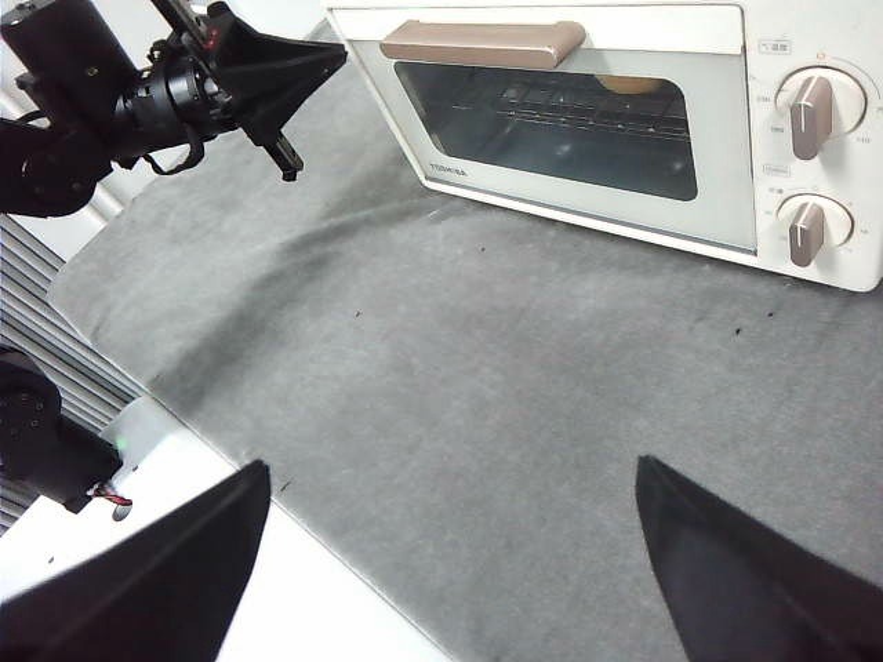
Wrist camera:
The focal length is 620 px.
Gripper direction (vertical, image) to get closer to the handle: up.
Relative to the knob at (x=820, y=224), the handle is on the left in the image.
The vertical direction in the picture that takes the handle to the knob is down.
